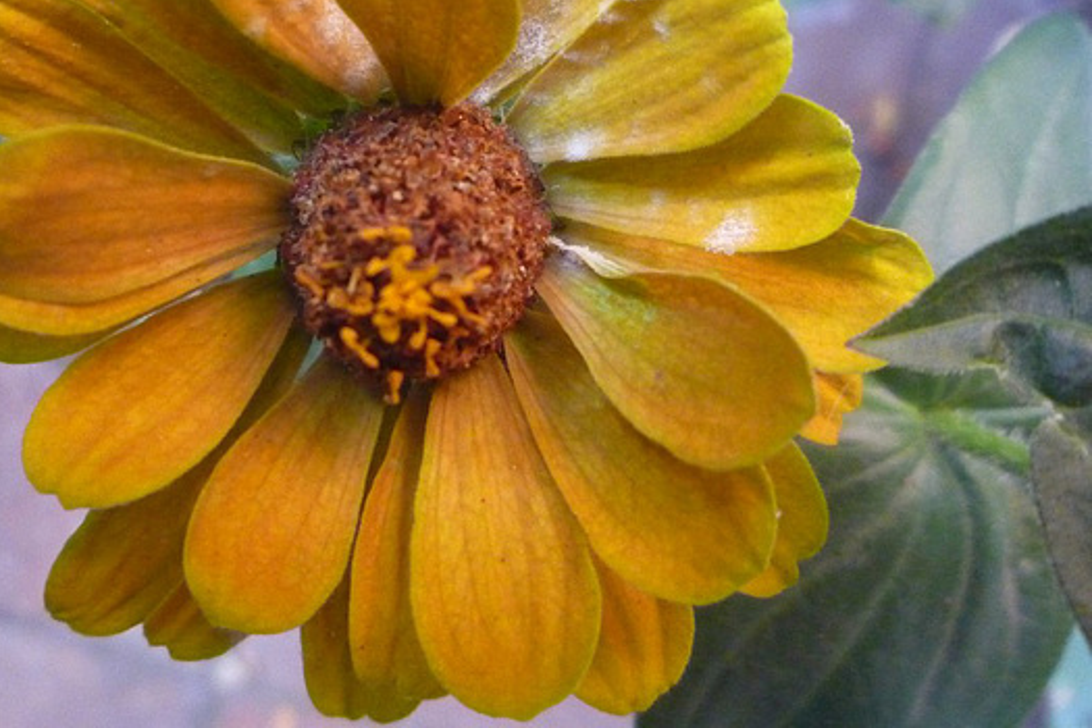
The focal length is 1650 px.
the curled petal at (x=496, y=556) width (real) - 1.0 centimeters
the flower disc florets at (x=414, y=240) width (real) - 1.7 centimeters
the curled petal at (x=496, y=556) longest visible dimension - 2.0 centimeters
the yellow petal at (x=795, y=281) length - 2.1 centimeters
